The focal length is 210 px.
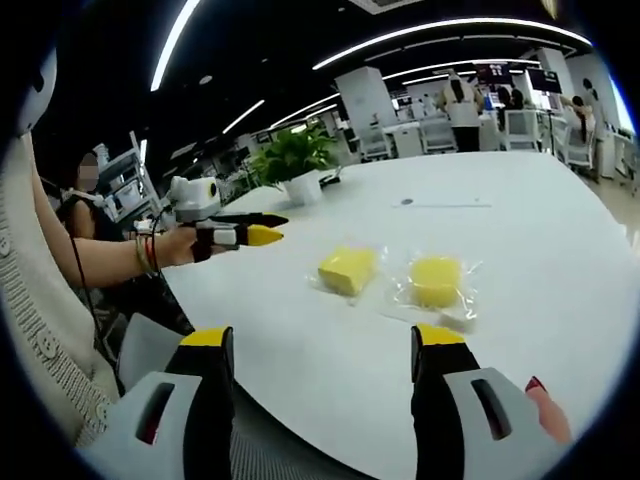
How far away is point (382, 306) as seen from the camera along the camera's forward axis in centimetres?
30.5

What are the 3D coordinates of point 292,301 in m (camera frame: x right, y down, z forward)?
(-0.056, 0.125, 0.390)

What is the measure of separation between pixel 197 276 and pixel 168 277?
0.286m

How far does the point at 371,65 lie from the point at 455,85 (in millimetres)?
3208

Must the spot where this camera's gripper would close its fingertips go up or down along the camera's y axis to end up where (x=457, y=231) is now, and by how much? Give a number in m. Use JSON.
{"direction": "up", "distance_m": 0.067}

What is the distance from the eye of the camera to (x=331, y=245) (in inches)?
20.71

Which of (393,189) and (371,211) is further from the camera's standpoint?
(393,189)

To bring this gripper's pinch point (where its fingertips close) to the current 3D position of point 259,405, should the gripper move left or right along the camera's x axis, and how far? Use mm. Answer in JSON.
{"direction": "left", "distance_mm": 97}

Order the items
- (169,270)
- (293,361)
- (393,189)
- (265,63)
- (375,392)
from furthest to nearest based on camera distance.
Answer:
(265,63)
(169,270)
(393,189)
(293,361)
(375,392)

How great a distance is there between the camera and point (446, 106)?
6.421 ft

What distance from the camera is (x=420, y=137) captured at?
8.584ft

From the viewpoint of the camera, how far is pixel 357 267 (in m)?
0.350

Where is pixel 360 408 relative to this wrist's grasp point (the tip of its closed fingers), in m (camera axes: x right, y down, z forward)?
(0.033, 0.140, 0.050)

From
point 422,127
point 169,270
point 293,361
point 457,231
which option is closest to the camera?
point 293,361

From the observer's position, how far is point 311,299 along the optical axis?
0.378 m

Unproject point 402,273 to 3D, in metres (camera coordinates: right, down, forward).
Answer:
(0.143, 0.065, 0.350)

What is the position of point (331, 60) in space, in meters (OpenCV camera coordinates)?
(0.208, -3.727, 3.297)

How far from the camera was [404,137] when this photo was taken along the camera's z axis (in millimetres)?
2745

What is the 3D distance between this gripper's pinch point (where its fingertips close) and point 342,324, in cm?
19.4

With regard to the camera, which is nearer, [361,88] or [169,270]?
[169,270]

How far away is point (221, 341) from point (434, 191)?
663 millimetres

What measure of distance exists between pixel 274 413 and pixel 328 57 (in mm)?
5001

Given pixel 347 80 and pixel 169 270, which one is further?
pixel 347 80

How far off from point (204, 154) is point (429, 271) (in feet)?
20.348

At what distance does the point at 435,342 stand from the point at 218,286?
59.0 cm

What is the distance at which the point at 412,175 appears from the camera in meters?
0.769

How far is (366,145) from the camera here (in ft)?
11.201
